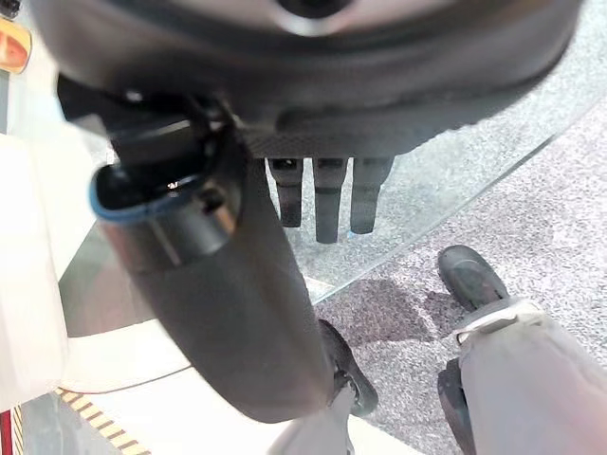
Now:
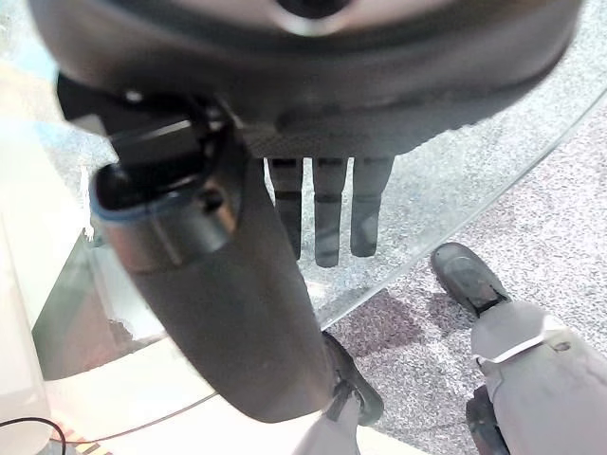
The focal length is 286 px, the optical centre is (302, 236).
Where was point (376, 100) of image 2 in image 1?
on the gripper
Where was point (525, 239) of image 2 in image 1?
[535, 247]
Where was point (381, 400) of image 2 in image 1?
[376, 394]
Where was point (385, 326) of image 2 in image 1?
[386, 322]
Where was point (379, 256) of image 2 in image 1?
[387, 253]
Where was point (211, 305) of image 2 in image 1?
on the gripper
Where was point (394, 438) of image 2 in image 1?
[385, 432]
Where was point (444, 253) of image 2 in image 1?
[452, 255]
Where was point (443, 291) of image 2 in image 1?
[447, 292]
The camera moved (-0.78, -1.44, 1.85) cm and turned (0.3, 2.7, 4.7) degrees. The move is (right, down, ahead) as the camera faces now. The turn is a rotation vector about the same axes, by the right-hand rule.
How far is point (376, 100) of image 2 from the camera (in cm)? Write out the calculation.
In image 1: it moves with the camera, so can't triangulate
Depth by eye ≈ 5.0 cm
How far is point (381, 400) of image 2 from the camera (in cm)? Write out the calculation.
In image 1: (376, 394)
Lens distortion: small
Corrected for the turn = (376, 394) rotated by (-0.3, -2.7, -4.7) degrees = (375, 388)
Disparity in y = 388 - 400 = -12 px
Pixels from centre = 388 - 236 = 152 px
Depth = (focal length · move down - pixels from centre · move ahead) / disparity = (286 · (-1.44) - 152 · 1.85) / (-12) = (-411.84 - 281.2) / (-12) = -693.04 / (-12) = 57.8 cm
